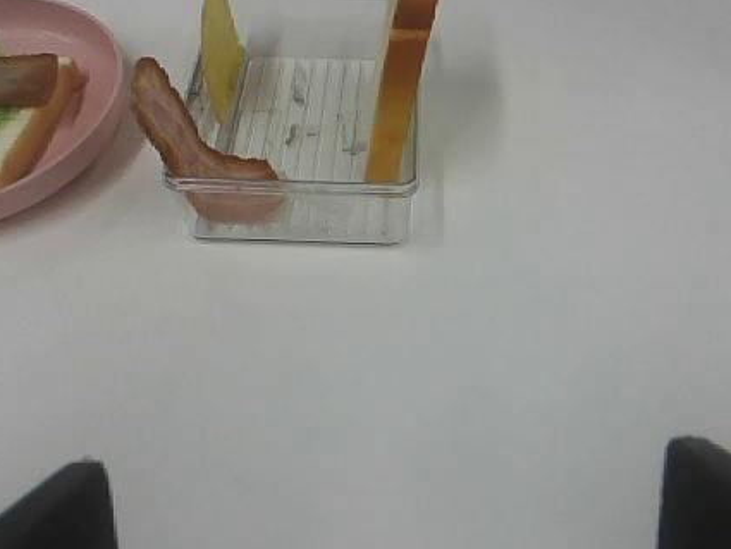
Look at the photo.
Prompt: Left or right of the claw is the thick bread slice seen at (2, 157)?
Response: Left.

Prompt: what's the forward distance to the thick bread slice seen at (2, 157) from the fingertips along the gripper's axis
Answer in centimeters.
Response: 38.5 cm.

